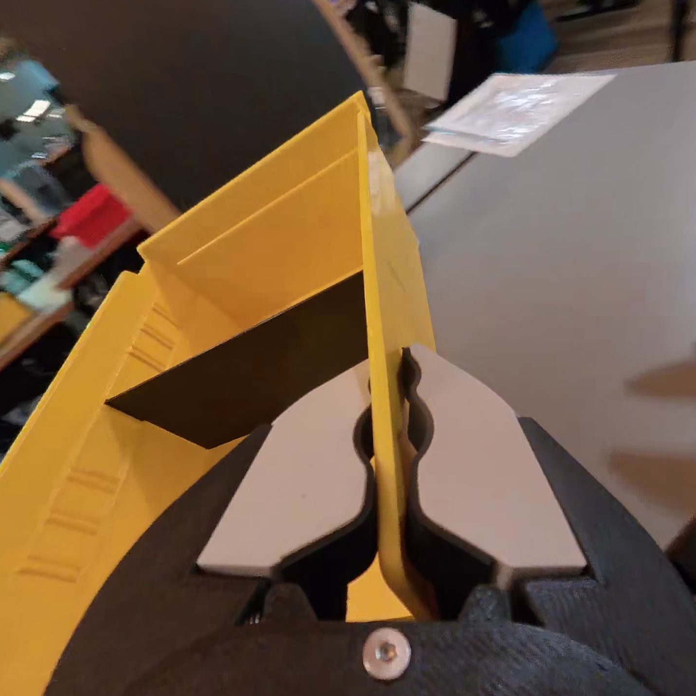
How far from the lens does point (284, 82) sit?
518 mm

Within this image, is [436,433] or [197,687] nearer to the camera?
[197,687]

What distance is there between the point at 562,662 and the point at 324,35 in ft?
2.077

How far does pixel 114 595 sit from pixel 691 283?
18.67 inches

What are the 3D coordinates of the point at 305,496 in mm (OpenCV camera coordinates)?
(-8, 29, 75)

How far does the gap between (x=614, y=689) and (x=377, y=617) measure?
0.462 feet

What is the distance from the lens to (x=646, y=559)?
0.183 feet

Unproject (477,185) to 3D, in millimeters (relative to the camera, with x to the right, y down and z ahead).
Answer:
(222, -264, 657)

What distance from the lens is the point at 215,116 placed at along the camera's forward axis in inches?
20.01

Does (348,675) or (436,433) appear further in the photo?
(436,433)

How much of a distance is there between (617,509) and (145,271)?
34.3 cm

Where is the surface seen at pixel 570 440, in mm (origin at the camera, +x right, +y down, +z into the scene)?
(196, 82, 315)

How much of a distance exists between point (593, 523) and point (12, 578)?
0.783 feet

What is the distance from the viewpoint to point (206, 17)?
1.662 ft

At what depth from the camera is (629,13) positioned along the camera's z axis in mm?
2373

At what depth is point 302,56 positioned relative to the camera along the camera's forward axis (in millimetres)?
520

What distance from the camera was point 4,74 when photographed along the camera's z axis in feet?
19.364

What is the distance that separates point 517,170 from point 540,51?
2537mm

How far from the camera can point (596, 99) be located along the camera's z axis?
632mm

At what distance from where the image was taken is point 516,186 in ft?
1.960
